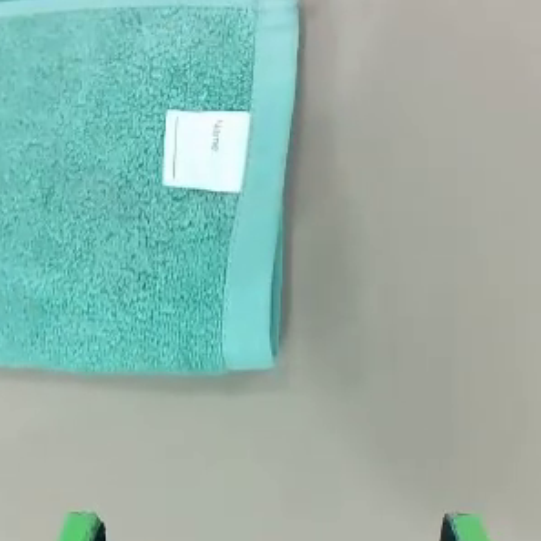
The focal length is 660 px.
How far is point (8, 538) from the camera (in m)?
0.310
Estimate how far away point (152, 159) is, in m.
0.257
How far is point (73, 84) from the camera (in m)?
0.250
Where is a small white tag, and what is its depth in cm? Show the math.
Pixel: (206, 142)
Edge pixels: (164, 148), (246, 152)
Apparent size = √((246 − 164)² + (152 − 148)²) = 82 px
Physical size ≈ 3.3 cm
Depth = focal length × physical size / apparent size = 660 × 3.3 / 82 = 26.6 cm
